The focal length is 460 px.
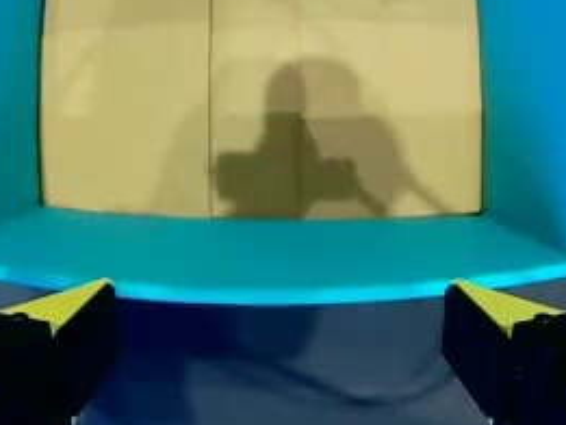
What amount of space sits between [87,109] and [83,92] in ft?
0.05

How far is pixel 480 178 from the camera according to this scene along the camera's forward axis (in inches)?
13.56

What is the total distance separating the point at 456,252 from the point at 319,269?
0.275 feet

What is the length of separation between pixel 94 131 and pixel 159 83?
0.07 meters

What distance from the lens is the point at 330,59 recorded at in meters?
0.32

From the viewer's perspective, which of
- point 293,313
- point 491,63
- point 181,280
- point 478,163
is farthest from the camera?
point 293,313

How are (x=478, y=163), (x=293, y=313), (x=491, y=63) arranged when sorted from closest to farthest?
(x=491, y=63), (x=478, y=163), (x=293, y=313)

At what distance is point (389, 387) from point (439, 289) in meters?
0.21

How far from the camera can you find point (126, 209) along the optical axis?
0.35 m

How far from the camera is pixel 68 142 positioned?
33.7 cm

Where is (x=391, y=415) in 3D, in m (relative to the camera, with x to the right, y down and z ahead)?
(0.098, 0.194, 0.393)

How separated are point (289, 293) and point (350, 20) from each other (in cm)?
21.2

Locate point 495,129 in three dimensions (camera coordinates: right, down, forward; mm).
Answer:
(160, -57, 315)

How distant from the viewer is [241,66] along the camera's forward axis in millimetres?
325

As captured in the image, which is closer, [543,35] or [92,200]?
[543,35]

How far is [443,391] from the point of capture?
1.276ft

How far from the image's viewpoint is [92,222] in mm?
319

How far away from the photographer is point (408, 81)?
12.90 inches

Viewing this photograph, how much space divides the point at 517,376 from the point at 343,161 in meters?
0.27

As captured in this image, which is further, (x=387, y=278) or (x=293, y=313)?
(x=293, y=313)

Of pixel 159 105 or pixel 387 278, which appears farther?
pixel 159 105

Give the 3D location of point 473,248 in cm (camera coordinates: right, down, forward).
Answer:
(11.6, 2.6, 26.5)

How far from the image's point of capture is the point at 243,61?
1.065 ft
